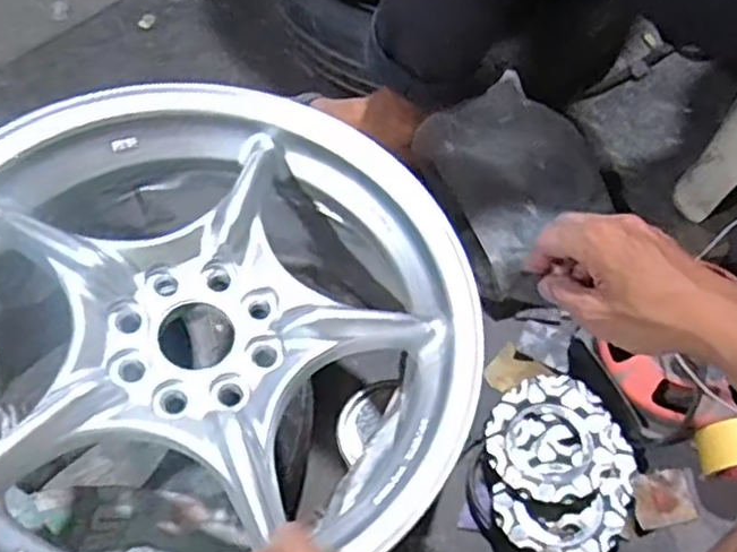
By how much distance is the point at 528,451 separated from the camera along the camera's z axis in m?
0.774

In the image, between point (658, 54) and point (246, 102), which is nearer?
point (246, 102)

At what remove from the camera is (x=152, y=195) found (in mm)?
661

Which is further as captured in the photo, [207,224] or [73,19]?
[73,19]

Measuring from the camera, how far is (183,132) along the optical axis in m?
0.625

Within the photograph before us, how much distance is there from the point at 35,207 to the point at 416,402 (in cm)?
32.6

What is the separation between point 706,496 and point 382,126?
60.5 cm

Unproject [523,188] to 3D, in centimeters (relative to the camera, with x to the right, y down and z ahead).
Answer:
(18.0, -10.1, 84.7)

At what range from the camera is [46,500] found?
0.601 m

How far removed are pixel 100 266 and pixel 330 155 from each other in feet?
0.640

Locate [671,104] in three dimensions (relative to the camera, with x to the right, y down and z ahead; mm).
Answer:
(429, -242, 1024)

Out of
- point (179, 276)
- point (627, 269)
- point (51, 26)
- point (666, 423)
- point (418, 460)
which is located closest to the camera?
point (627, 269)

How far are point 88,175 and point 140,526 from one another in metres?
0.282

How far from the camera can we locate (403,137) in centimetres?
92.9

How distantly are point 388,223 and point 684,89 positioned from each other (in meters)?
0.651

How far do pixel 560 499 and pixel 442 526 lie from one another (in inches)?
5.28

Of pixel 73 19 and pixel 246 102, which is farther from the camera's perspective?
pixel 73 19

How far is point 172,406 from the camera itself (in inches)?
21.01

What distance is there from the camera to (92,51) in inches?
44.72

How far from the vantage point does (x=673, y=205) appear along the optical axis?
953 mm

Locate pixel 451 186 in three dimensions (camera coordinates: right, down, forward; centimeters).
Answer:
(10.2, -10.9, 90.5)

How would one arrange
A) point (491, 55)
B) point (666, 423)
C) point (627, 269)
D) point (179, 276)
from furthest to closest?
1. point (491, 55)
2. point (666, 423)
3. point (179, 276)
4. point (627, 269)

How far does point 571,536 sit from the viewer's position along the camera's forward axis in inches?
28.36
